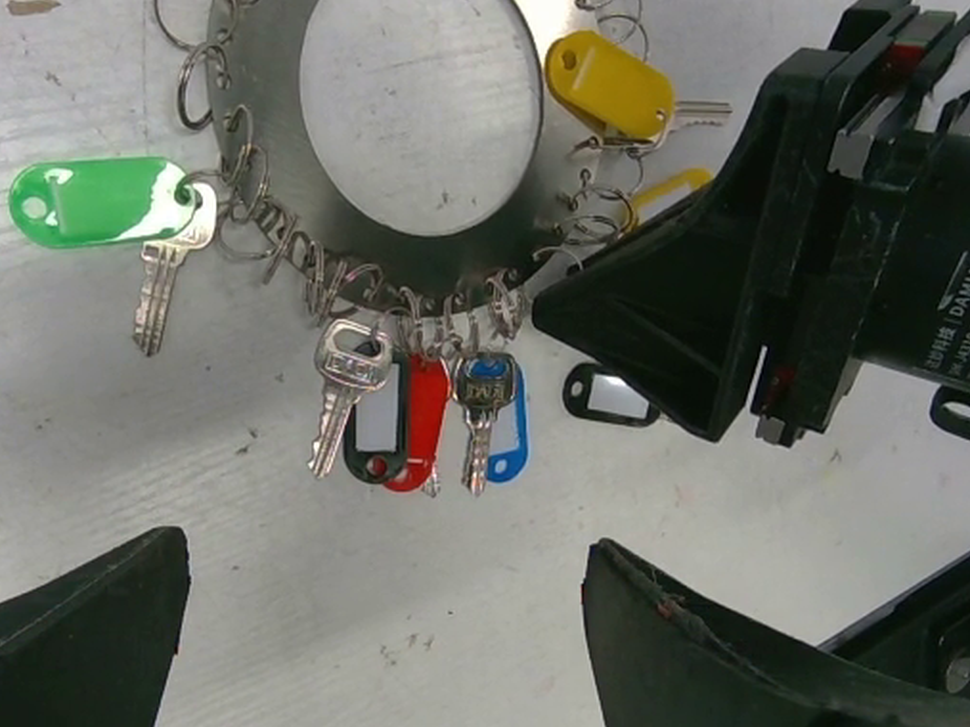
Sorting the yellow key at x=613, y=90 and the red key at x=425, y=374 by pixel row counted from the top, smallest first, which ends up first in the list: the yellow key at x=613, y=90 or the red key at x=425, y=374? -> the yellow key
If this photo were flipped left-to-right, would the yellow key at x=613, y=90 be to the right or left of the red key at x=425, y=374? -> left
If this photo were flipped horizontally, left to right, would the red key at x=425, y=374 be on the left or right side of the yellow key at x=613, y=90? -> right
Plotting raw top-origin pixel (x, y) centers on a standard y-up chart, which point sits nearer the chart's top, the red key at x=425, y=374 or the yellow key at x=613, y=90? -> the red key
